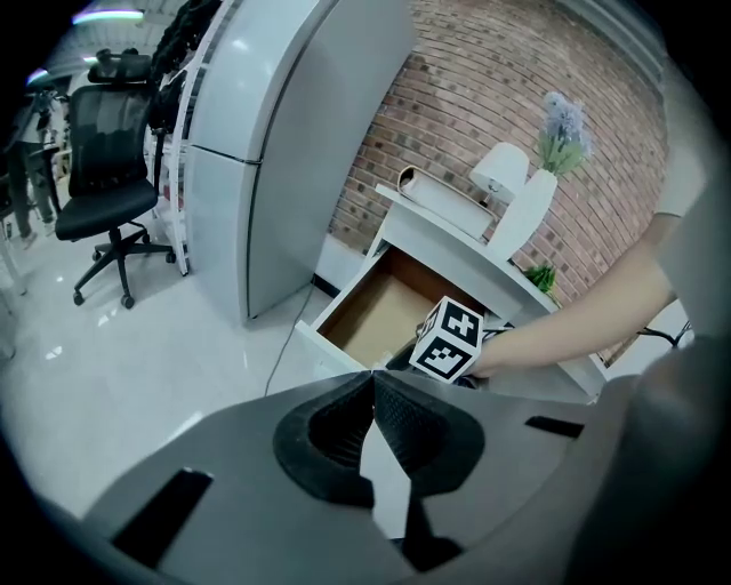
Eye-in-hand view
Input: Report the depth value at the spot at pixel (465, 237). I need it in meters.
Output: 0.239
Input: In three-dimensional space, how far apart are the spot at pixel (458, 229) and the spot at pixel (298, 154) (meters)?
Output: 0.536
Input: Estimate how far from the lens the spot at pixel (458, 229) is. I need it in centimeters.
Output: 24.2
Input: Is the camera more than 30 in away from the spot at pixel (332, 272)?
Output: yep
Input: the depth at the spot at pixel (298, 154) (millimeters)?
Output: 445
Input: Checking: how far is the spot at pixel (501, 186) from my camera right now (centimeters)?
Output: 43.9
